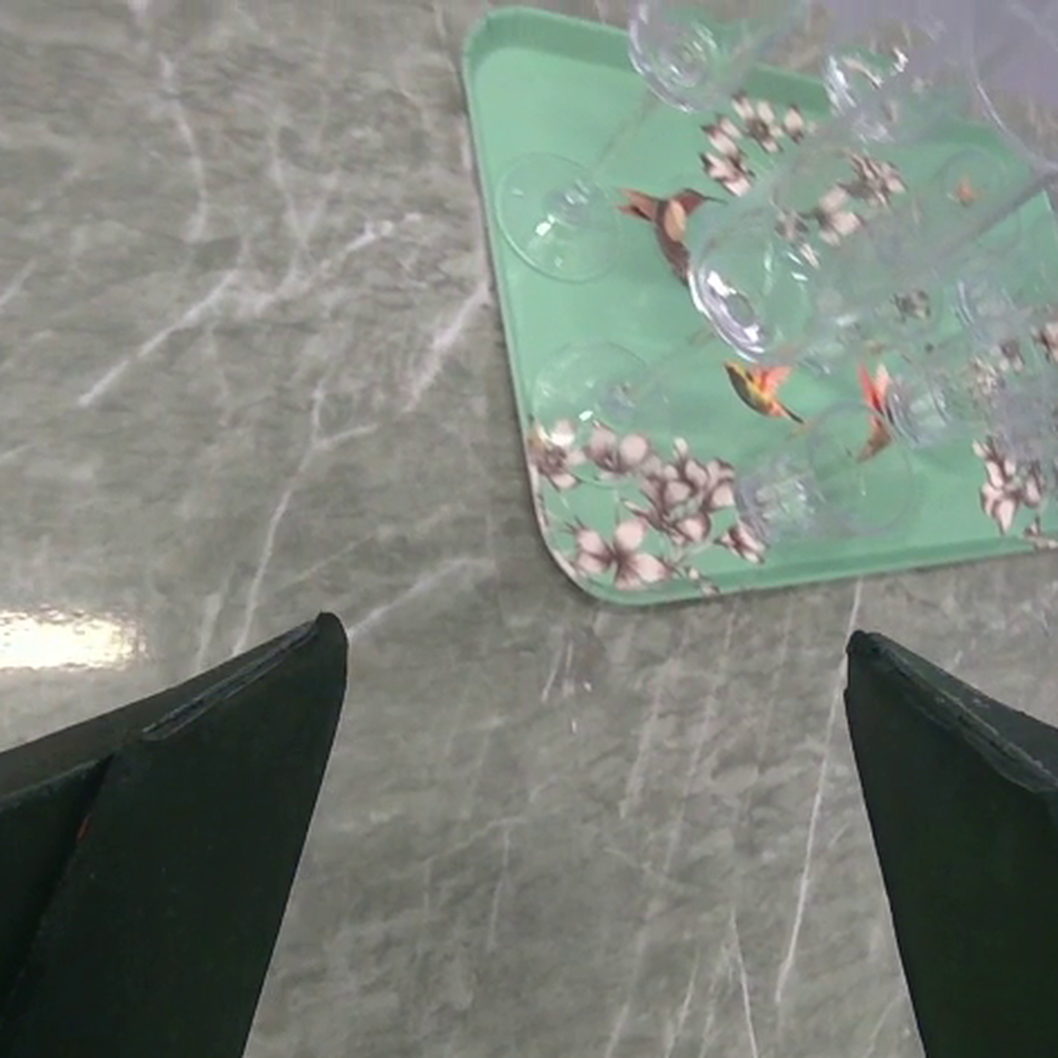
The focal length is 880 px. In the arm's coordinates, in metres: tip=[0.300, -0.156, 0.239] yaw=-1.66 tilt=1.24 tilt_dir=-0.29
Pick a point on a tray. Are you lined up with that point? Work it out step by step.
Tray: pixel (582, 329)
Where the gripper would land, going straight down: (322, 735)
Gap right in the picture ≈ 0.100 m
Gap up in the picture ≈ 0.200 m
Picture right, in the arm's axes = (cos(yaw), sin(yaw)) = (cos(-1.66), sin(-1.66)) = (-0.089, -0.996)
Picture up, in the arm's axes = (-sin(yaw), cos(yaw)) = (0.996, -0.089)
Move = gap right · picture right + gap up · picture up = 0.100 · (-0.089, -0.996) + 0.200 · (0.996, -0.089) = (0.190, -0.117) m
Target = tip + move = (0.300, -0.156) + (0.190, -0.117) = (0.490, -0.273) m
Distance to move = √(0.190² + (-0.117)²) = 0.223 m
Lined up (within 0.02 m)? 0.223 ≥ 0.02, so no
